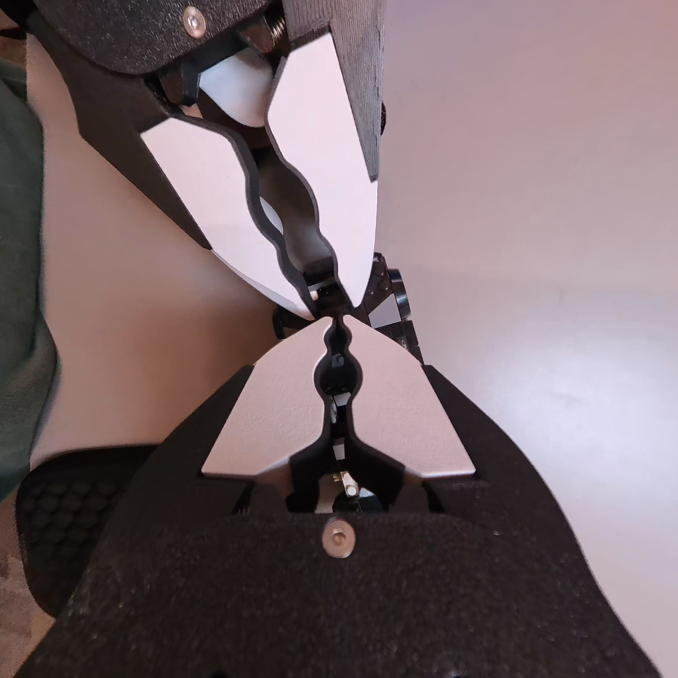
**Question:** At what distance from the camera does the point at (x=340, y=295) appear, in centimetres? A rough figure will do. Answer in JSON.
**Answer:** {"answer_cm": 15}

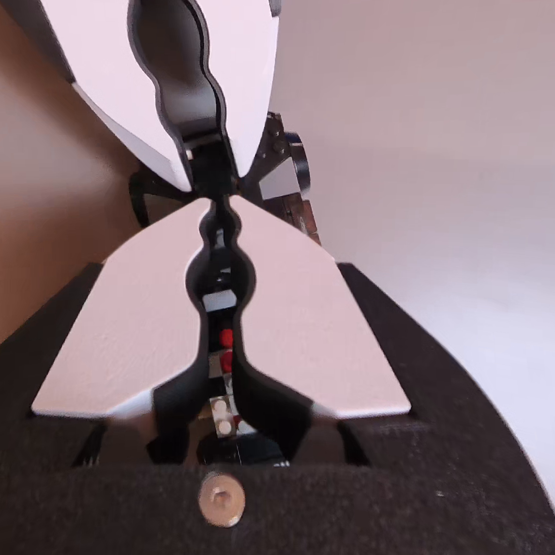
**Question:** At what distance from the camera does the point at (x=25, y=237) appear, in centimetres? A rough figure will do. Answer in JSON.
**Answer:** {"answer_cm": 18}

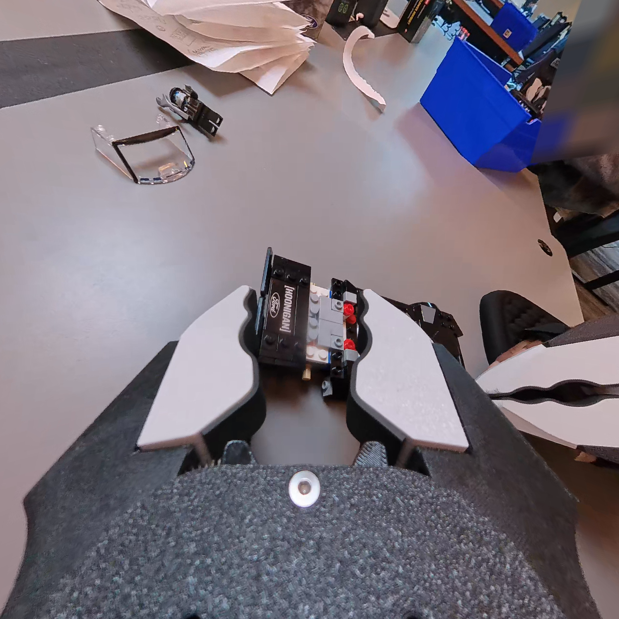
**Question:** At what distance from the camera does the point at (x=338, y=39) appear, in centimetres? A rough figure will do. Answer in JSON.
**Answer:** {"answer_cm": 46}

